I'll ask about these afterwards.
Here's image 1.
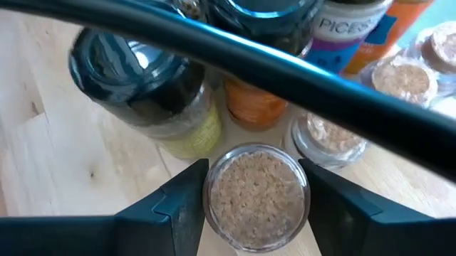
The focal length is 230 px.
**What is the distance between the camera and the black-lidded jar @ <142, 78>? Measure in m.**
0.074 m

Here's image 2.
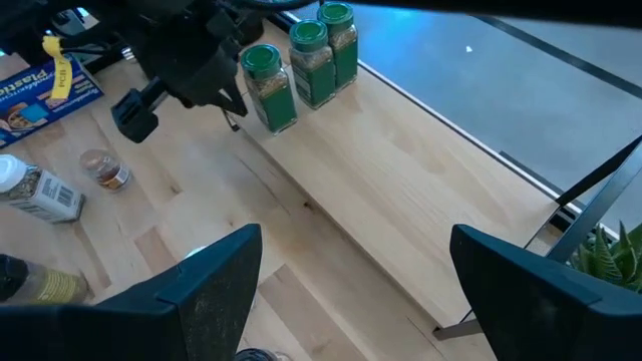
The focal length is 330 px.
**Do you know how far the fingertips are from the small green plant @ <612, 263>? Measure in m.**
0.319 m

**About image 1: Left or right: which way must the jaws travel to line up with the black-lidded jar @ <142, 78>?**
left

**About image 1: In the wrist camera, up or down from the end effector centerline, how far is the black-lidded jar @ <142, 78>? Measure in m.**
up 0.045 m

